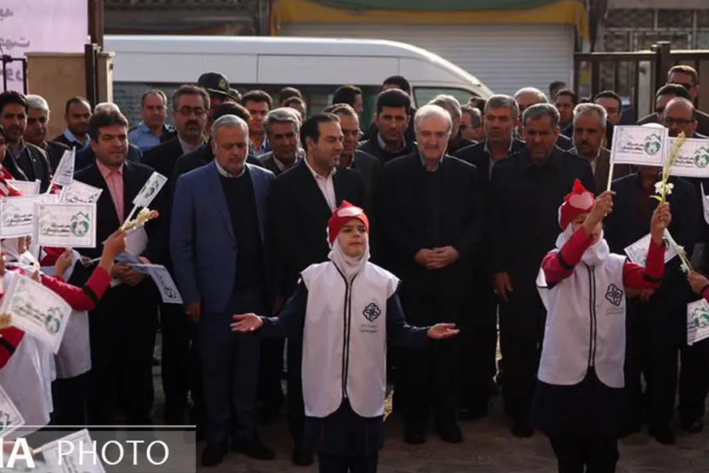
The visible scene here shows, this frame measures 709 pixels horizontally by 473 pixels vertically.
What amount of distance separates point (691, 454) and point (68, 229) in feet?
13.2

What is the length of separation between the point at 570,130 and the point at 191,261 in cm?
522

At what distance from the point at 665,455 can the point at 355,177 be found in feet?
8.25

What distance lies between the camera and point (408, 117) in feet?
29.5

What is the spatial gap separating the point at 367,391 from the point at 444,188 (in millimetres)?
2362

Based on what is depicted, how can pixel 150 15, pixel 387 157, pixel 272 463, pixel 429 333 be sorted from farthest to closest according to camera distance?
pixel 150 15 → pixel 387 157 → pixel 272 463 → pixel 429 333

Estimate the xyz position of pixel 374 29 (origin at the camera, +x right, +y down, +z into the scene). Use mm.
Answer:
(376, -3957, 23839)

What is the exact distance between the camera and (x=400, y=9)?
2375 centimetres

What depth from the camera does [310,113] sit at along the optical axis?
1466cm

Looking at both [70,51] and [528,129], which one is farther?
[70,51]

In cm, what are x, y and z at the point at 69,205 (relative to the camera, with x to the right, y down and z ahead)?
(-129, -14, 562)

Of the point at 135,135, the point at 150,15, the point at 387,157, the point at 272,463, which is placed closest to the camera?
the point at 272,463

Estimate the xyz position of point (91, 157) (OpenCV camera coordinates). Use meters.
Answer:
(-1.67, -0.50, 7.88)

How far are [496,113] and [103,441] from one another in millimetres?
3341

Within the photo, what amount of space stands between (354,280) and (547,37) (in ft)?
62.6

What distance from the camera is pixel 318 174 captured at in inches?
292

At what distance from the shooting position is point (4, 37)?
35.5 feet

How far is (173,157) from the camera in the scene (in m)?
8.51

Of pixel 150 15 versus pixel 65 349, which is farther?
pixel 150 15

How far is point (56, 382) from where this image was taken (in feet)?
20.0

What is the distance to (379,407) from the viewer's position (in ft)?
18.9

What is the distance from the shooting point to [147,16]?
2386 centimetres

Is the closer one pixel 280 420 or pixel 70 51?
pixel 280 420
